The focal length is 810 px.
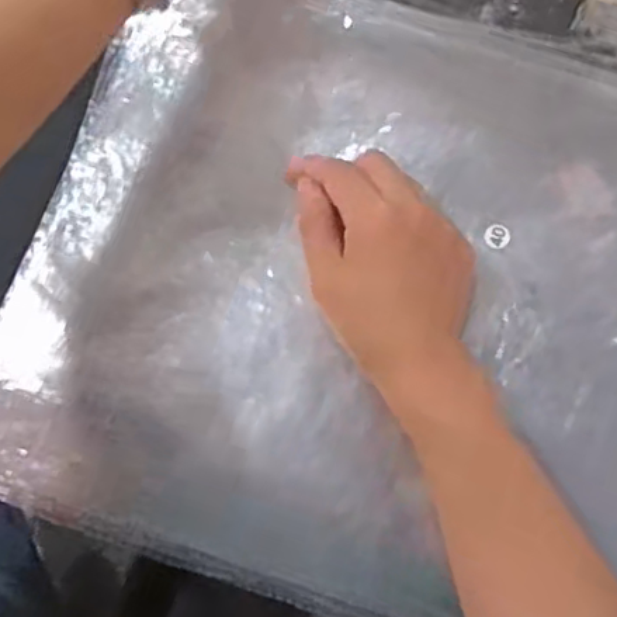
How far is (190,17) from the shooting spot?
0.438 m

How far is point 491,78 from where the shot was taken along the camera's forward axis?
0.416 meters

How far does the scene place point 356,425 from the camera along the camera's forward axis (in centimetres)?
40.0

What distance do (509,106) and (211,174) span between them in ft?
0.531

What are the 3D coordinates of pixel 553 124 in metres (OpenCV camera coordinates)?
(0.128, -0.097, 0.411)

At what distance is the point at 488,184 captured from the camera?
0.421 m

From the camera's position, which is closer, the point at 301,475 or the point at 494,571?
the point at 494,571

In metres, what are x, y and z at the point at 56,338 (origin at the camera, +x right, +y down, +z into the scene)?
(-0.122, 0.013, 0.418)

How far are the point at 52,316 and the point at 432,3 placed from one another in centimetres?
25.4

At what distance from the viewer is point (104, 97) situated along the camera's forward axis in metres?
0.439

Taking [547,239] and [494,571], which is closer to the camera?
[494,571]

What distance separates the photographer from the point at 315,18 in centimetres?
42.6

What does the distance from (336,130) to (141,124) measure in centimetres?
10.4

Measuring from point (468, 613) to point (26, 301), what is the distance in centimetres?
25.9

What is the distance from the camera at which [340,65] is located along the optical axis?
424mm

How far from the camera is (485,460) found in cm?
36.4

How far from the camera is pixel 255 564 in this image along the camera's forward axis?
397mm

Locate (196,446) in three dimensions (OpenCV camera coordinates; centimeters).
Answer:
(-5.2, 6.5, 40.2)

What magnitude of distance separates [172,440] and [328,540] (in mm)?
88

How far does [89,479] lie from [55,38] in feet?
0.669

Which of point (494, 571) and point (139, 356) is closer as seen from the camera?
point (494, 571)
